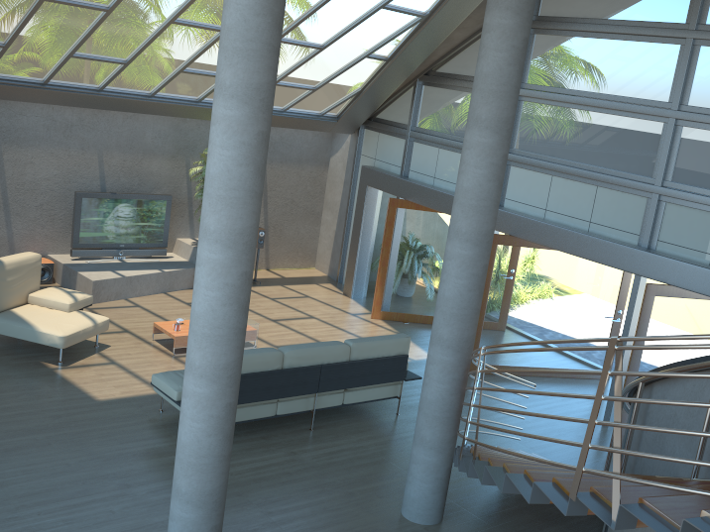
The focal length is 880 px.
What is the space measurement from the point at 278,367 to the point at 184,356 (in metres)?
2.59

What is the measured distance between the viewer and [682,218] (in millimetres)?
9954

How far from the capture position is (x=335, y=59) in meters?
12.7

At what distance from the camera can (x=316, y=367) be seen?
9.20 meters

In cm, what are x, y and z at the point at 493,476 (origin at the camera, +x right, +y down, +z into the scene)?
(79, 121, 499)

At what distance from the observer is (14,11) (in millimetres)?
10018

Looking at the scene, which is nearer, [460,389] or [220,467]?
[220,467]

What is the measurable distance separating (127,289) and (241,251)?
7.98 metres

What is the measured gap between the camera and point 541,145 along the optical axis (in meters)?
11.6

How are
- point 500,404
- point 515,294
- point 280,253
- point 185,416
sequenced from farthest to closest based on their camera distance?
point 280,253
point 515,294
point 500,404
point 185,416

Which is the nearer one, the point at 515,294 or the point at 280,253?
the point at 515,294

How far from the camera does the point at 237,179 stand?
18.4ft

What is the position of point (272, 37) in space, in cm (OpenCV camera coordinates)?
(-51, -141, 548)

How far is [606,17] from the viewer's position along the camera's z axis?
35.2ft

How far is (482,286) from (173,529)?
3.09 metres

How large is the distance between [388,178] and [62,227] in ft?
16.8

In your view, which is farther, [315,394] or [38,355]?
[38,355]

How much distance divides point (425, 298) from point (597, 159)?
425 centimetres

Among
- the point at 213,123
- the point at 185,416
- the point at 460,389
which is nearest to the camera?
the point at 213,123

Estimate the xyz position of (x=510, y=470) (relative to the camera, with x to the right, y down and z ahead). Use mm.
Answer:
(903, 1188, 5062)

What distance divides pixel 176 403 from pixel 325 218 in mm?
8647

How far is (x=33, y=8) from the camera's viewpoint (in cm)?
995

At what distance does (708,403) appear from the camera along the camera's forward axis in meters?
3.27
